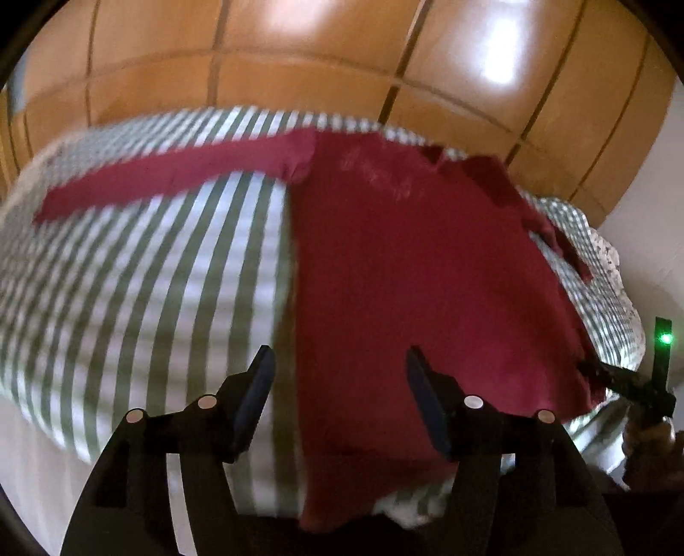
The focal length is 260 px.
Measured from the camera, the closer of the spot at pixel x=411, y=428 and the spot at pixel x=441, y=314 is the spot at pixel x=411, y=428.
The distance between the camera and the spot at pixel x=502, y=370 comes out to 7.6 inches.
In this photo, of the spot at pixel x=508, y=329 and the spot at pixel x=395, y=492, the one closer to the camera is the spot at pixel x=395, y=492.
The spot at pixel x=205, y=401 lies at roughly 2.8 inches from the camera.
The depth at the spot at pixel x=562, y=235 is 17.7 inches.
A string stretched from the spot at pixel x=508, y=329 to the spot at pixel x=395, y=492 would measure 7.3 inches.
